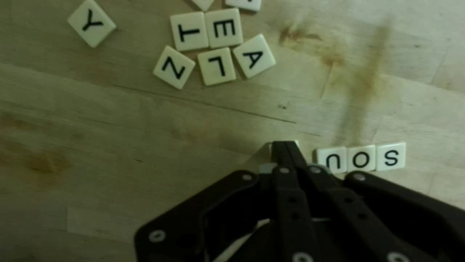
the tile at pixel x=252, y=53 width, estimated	1.9 centimeters
